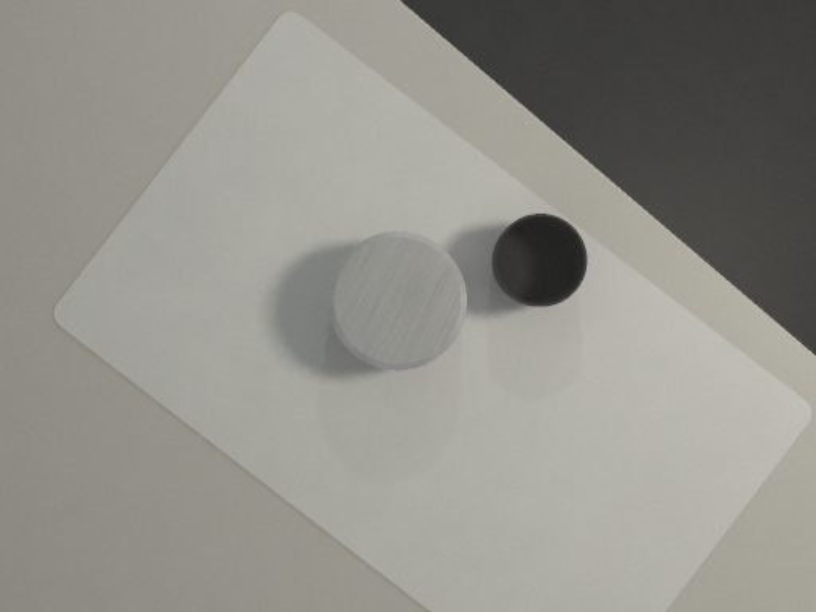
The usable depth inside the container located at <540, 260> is 2.6 centimeters.
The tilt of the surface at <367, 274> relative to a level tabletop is 0 degrees.
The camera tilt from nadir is 1 degree.
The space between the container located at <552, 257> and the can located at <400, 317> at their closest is 2.0 centimeters.
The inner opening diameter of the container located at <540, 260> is 5.4 centimeters.
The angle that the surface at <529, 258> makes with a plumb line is 90 degrees.
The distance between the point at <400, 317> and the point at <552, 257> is 11.1 centimeters.
